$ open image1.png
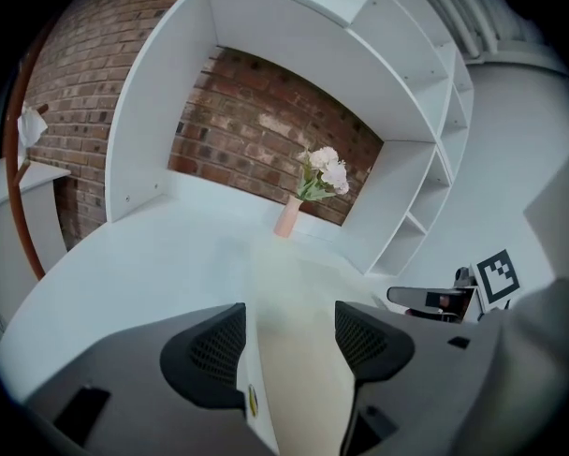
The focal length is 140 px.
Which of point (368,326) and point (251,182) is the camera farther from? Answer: Point (251,182), it's more distant.
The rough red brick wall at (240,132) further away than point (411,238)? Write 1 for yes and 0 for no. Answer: 0
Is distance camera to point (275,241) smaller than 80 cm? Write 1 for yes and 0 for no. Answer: 1
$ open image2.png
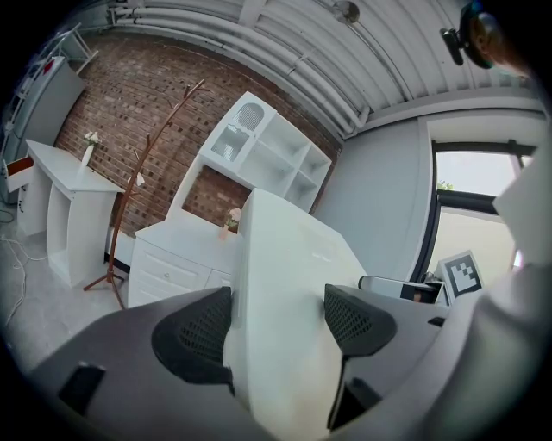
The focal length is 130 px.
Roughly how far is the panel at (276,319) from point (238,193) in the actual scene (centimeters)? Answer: It's about 122.4 cm.
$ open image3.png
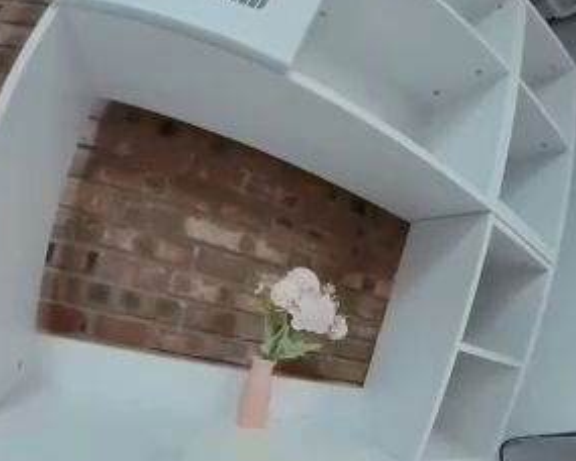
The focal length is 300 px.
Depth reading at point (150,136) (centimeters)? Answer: 62.3 cm.
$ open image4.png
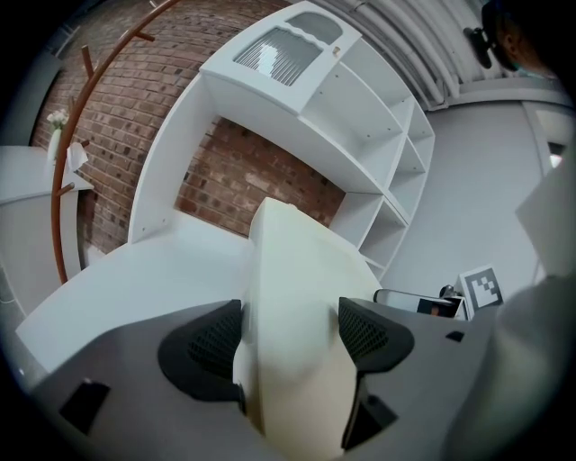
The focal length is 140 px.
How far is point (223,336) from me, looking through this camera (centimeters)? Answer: Approximately 6.1 cm.
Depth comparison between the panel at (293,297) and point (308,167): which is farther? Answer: Point (308,167) is further away.
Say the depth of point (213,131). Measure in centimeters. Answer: Its depth is about 47.5 cm.
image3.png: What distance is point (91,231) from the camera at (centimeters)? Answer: The depth is 57.2 cm.
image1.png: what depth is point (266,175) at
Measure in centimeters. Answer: The camera is 51.0 cm from point (266,175).
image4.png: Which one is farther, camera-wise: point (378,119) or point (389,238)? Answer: Farther: point (389,238)
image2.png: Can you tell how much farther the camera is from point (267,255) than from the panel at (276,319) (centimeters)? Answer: 3.0 cm.
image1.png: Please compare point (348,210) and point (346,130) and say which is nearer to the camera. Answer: Should be point (346,130).
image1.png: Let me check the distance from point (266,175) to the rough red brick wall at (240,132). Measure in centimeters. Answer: Straight line: 17.6 cm.
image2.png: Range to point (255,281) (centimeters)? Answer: 8.5 cm.
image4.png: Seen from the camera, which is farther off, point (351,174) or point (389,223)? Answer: Point (389,223), by depth.
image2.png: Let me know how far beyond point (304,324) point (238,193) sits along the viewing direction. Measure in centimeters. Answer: About 111.4 cm.
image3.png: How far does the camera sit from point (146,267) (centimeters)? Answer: Close to 59.7 cm.
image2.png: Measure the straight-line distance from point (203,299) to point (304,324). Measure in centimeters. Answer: They're about 7.1 cm apart.
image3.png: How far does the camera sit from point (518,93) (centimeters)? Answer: The depth is 57.9 cm.
